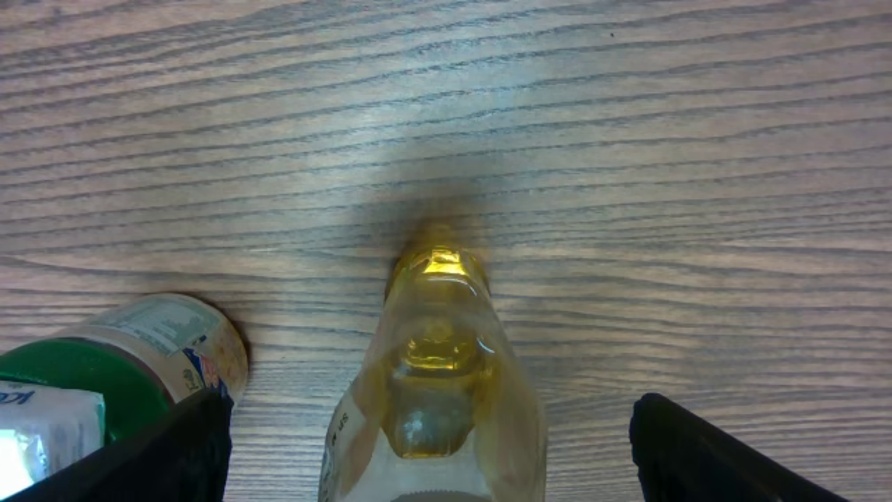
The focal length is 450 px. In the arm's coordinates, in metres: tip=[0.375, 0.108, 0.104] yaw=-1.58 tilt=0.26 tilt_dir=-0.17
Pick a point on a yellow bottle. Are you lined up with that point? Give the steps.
Yellow bottle: pixel (439, 377)
Going straight down, the gripper lands at: (432, 285)
Offset right in the image ≈ -0.001 m
Offset up in the image ≈ 0.014 m, ignoring height (the point only appears below the landing spot because of the viewpoint)
Image right, in the arm's axes = (cos(yaw), sin(yaw)) = (cos(-1.58), sin(-1.58)) = (-0.009, -1.000)
Image up, in the arm's axes = (-sin(yaw), cos(yaw)) = (1.000, -0.009)
Move = offset right × image right + offset up × image up = -0.001 × (-0.009, -1.000) + 0.014 × (1.000, -0.009) = (0.014, 0.001) m
Goal = tip + move = (0.375, 0.108) + (0.014, 0.001) = (0.389, 0.109) m
Length of the move = √(0.014² + 0.001²) = 0.014 m
Lined up (within 0.02 m)? 0.014 < 0.02, so yes
